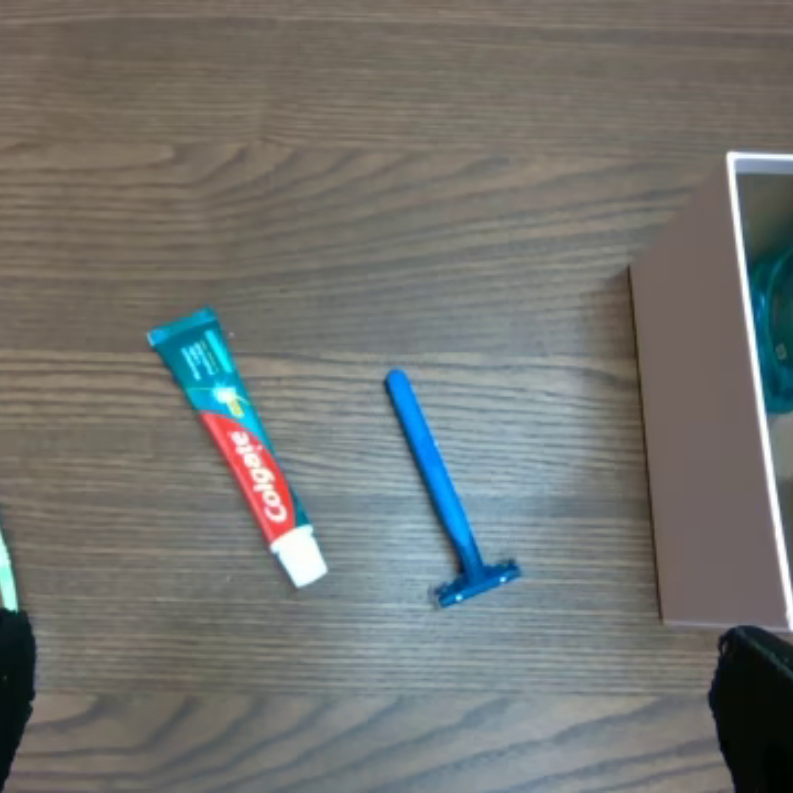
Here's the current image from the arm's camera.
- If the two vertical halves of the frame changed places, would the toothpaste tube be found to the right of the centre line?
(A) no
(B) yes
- B
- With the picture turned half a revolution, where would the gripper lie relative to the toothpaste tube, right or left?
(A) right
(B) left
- B
